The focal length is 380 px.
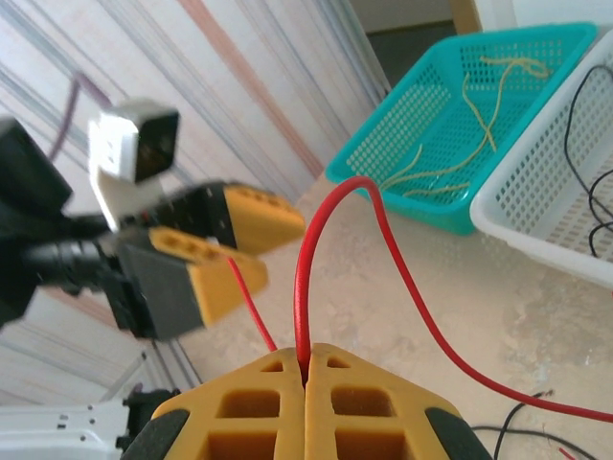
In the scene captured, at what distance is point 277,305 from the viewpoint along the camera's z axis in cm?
65.2

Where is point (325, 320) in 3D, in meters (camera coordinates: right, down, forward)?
(0.032, 0.141, 0.575)

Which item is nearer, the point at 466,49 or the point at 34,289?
the point at 34,289

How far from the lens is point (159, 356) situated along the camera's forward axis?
2.443 feet

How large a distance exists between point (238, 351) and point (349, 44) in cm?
67.8

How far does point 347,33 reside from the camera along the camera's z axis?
81.2 centimetres

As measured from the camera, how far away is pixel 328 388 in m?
0.070

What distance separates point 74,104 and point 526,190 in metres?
0.667

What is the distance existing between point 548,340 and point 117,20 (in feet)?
2.439

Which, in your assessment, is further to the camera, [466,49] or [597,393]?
[466,49]

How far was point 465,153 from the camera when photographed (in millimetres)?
615

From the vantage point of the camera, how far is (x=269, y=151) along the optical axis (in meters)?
0.816

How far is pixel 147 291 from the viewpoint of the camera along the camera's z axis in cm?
19.6

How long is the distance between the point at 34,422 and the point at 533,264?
0.593 metres

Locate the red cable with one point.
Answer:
(303, 287)

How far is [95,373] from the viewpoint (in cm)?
74.1

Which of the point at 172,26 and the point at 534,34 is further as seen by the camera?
the point at 172,26

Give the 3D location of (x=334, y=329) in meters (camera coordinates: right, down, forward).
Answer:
(0.045, 0.149, 0.554)
